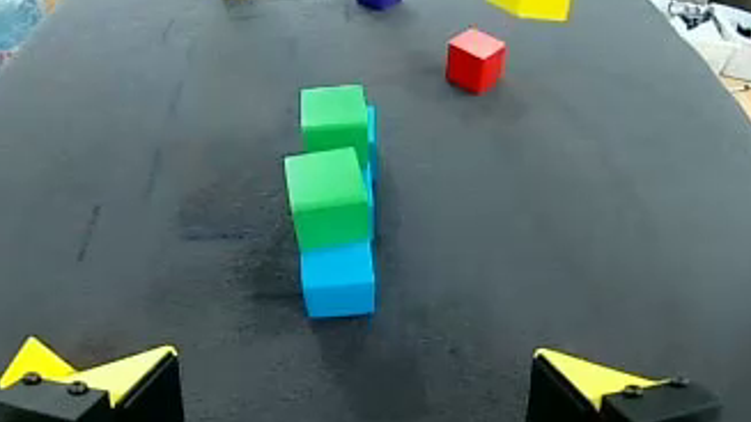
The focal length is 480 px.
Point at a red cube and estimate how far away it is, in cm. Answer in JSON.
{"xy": [476, 56], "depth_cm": 30.6}
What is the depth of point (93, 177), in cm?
28.2
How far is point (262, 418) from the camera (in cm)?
18.6
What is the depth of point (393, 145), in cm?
29.5
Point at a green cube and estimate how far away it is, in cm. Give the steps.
Location: (327, 186)
Edge pixels: (321, 153), (336, 244)
Span in pixels = √((336 − 321)² + (244 − 153)²) = 92 px
Real span ≈ 3.9 cm
Depth = focal length × real span / span in pixels = 480 × 3.9 / 92 = 20.3 cm
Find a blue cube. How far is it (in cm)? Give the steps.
Location: (338, 278)
Edge pixels: (302, 283), (373, 278)
Span in pixels = √((373 − 302)² + (283 − 278)²) = 71 px
Real span ≈ 3.0 cm
Depth = focal length × real span / span in pixels = 480 × 3.0 / 71 = 20.3 cm
